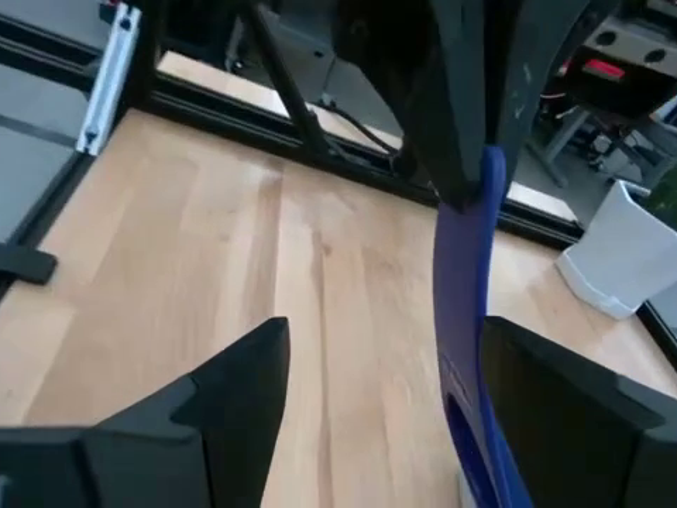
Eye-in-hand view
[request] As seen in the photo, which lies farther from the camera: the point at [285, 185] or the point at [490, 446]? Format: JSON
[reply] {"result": "point at [285, 185]"}
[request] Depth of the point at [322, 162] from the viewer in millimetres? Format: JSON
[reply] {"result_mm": 576}
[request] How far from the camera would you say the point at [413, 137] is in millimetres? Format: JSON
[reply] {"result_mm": 121}
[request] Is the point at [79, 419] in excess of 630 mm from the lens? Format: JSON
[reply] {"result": false}
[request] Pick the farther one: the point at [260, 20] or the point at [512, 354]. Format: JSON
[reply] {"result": "point at [260, 20]"}
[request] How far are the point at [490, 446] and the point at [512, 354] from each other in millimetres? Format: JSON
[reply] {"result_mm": 49}
